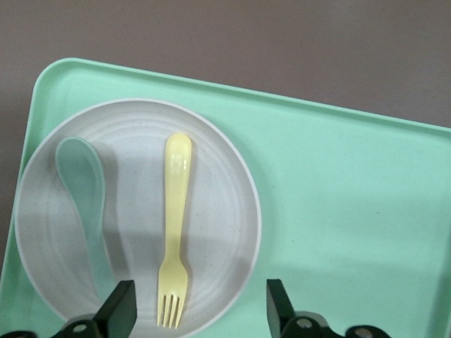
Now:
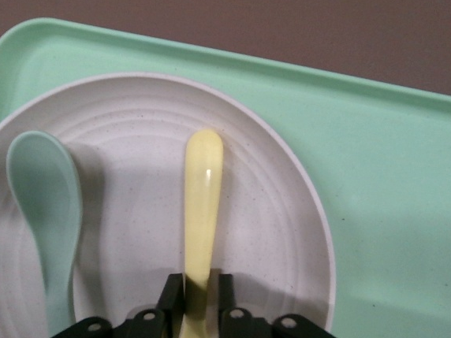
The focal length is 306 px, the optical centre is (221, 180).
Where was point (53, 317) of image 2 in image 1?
[91, 252]
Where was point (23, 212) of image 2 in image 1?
[68, 189]
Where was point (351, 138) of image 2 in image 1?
[278, 133]
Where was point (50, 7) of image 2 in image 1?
[71, 46]
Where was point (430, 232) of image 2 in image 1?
[328, 194]
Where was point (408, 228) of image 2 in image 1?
[314, 191]
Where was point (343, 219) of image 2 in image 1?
[273, 187]
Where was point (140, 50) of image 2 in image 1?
[136, 77]
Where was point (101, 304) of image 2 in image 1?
[119, 246]
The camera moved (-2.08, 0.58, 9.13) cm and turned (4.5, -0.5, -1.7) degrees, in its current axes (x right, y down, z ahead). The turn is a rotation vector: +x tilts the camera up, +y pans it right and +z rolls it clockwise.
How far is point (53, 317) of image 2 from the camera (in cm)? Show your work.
Match in image 1: (91, 252)
Lens distortion: small
Without the rotation = (91, 252) rotated by (-4.5, 0.5, 1.7) degrees = (89, 274)
Shift in y = 274 - 317 = -43 px
Pixels from centre = 274 - 180 = 94 px
Depth = (focal length * move down - pixels from centre * move ahead) / shift = (306 * 0.58 - 94 * 9.13) / (-43) = (177.48 - 858.22) / (-43) = -680.74 / (-43) = 15.8 cm
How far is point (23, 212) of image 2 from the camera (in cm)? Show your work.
Match in image 1: (68, 189)
Lens distortion: small
Without the rotation = (68, 189) rotated by (-4.5, 0.5, 1.7) degrees = (70, 209)
Shift in x = 70 - 23 = 47 px
Pixels from centre = 70 - 221 = -151 px
Depth = (focal length * move right - pixels from centre * move ahead) / shift = (306 * (-2.08) - (-151) * 9.13) / 47 = (-636.48 - (-1378.63)) / 47 = 742.15 / 47 = 15.8 cm
